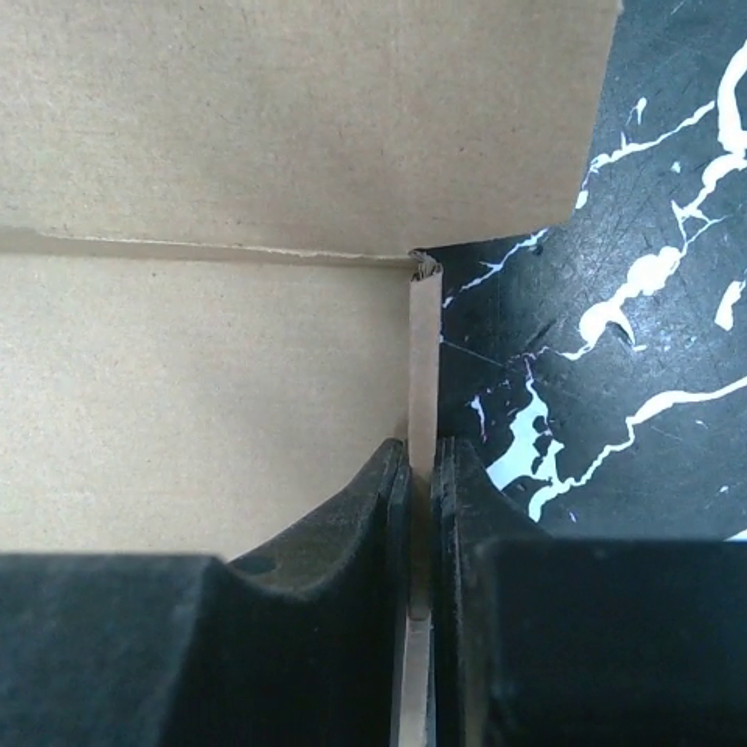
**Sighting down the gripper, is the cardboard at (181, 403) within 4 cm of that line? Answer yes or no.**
No

